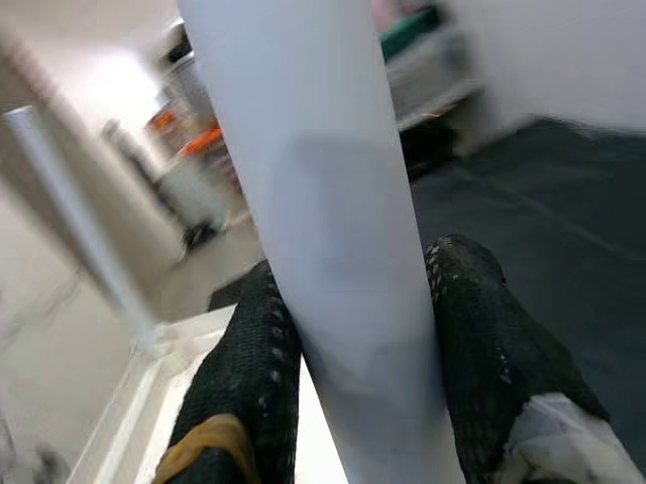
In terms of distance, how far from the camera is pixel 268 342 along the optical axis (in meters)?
0.063

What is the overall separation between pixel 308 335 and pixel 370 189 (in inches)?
1.11

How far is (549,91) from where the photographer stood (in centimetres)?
82.2

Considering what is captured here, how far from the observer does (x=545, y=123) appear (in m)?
0.772

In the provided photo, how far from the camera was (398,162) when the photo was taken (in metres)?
0.066

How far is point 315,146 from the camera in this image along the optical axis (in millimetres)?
60

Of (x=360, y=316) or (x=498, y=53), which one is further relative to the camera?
(x=498, y=53)

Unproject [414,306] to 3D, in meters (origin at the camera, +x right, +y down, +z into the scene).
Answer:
(0.015, 0.012, 0.070)

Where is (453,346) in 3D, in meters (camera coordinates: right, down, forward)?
(0.021, 0.017, 0.066)

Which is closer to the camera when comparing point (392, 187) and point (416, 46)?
point (392, 187)

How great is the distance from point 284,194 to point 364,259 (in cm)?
1.6

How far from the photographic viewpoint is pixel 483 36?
2.910 ft

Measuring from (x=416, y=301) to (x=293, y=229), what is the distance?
25 mm

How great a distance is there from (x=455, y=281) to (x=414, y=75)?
100.1 cm

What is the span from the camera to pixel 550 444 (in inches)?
2.56

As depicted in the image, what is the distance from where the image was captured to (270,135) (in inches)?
2.42

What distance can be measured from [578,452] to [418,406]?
2.5 centimetres

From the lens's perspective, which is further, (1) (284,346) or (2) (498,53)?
(2) (498,53)

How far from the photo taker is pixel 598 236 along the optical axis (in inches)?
18.98

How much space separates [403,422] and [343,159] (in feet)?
0.163

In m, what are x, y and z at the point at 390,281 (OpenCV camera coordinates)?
(0.011, 0.007, 0.066)
